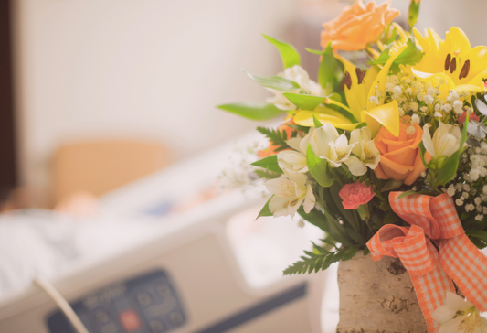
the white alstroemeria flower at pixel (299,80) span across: 51 mm
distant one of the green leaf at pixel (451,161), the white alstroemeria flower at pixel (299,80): The white alstroemeria flower
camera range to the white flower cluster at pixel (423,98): 348 mm
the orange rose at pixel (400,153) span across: 46 mm
